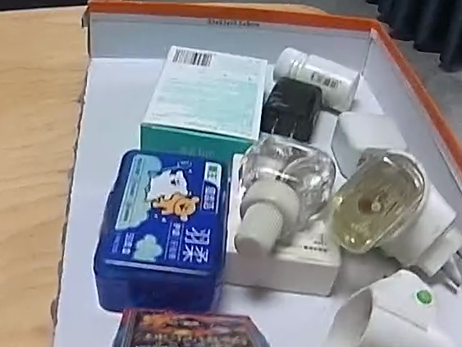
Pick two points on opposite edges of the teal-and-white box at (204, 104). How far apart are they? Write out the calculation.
Actual span ≈ 6.7 cm
Endpoints: (153, 95), (260, 115)
Span in pixels = sqrt((260 - 153)^2 + (115 - 95)^2) = 109 px
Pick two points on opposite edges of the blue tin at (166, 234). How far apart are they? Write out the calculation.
Actual span ≈ 5.8 cm
Endpoints: (101, 228), (225, 240)
Span in pixels = sqrt((225 - 101)^2 + (240 - 228)^2) = 125 px
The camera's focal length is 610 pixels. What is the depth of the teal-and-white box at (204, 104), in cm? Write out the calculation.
Depth = focal length * actual span / span in pixels = 610 * 6.7 / 109 = 37.5 cm
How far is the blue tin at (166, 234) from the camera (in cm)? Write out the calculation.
Depth = focal length * actual span / span in pixels = 610 * 5.8 / 125 = 28.3 cm
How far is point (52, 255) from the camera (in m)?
0.32
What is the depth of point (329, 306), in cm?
30.0
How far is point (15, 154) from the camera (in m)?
0.38
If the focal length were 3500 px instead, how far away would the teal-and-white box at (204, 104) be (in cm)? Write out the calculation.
Depth = focal length * actual span / span in pixels = 3500 * 6.7 / 109 = 215.1 cm
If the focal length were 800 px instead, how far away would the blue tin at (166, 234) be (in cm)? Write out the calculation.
Depth = focal length * actual span / span in pixels = 800 * 5.8 / 125 = 37.1 cm
